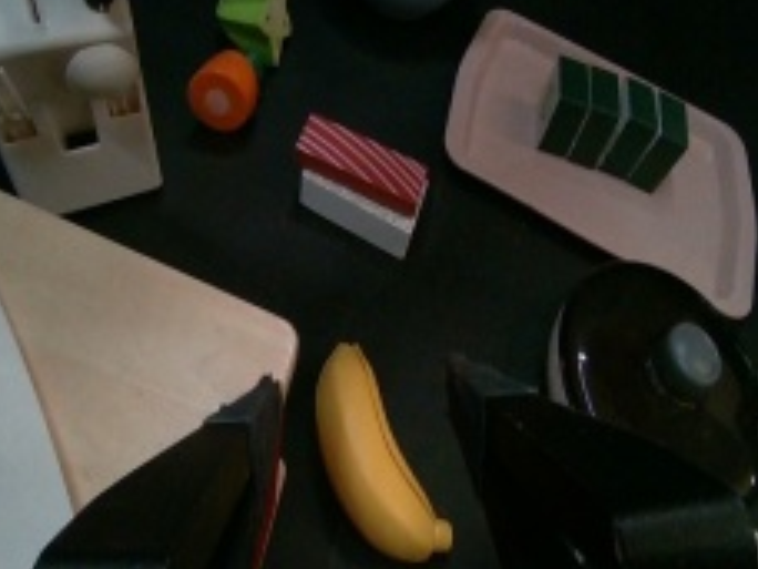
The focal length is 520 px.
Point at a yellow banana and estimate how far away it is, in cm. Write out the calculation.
Pixel: (383, 454)
Endpoints: (331, 478), (397, 445)
Apparent span = √((397 - 331)² + (478 - 445)²) = 74 px
Physical span ≈ 3.2 cm
Depth = focal length · physical span / apparent span = 520 · 3.2 / 74 = 22.5 cm
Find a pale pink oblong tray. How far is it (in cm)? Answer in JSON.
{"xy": [689, 214], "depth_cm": 38.0}
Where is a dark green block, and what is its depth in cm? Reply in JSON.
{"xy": [616, 121], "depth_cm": 35.3}
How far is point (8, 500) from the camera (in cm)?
12.7
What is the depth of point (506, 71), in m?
0.416
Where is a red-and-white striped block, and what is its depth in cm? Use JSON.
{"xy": [360, 174], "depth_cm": 30.2}
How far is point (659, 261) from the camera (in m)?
0.357
